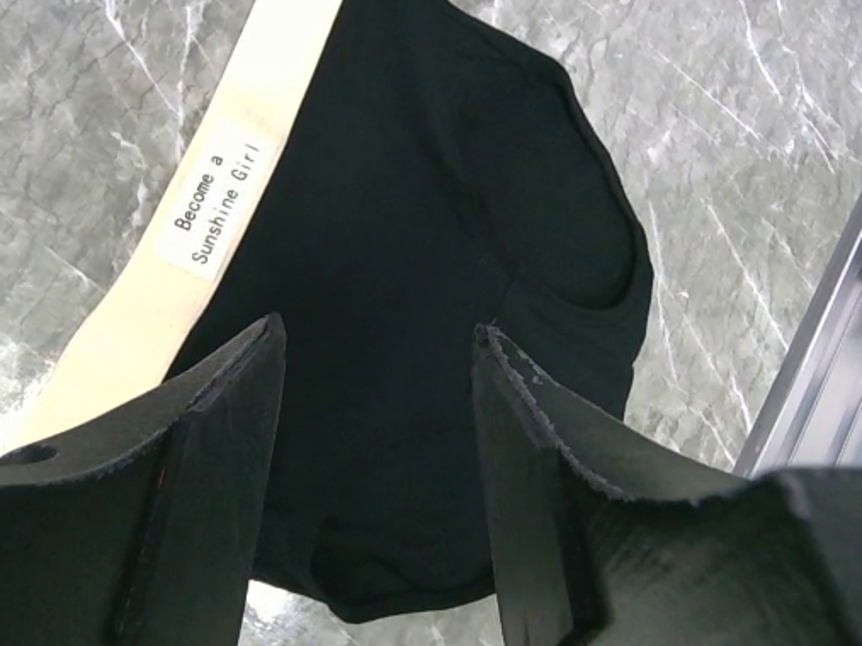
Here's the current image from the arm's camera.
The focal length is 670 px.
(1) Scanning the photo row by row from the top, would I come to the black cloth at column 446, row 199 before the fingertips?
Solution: Yes
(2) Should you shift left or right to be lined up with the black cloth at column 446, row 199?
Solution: Right
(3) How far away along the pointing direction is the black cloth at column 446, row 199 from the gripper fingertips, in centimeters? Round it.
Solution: 14 cm
